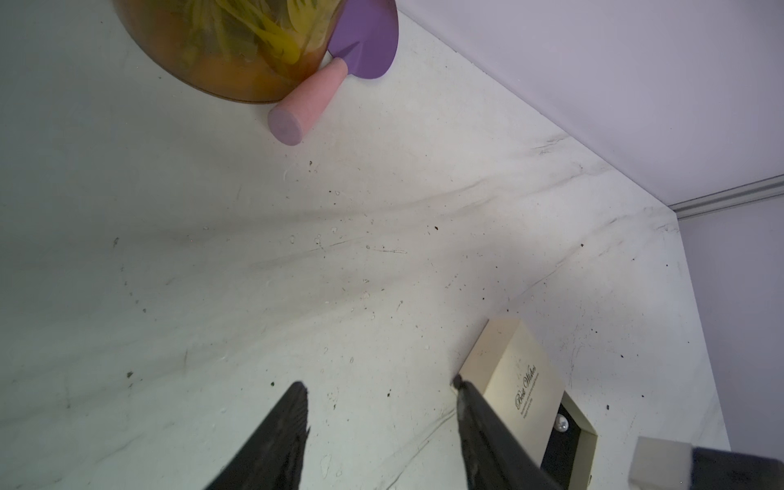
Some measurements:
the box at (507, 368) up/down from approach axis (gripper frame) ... Down: 10.2 centimetres
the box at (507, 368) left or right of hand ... Right
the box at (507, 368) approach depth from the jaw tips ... 9.6 centimetres
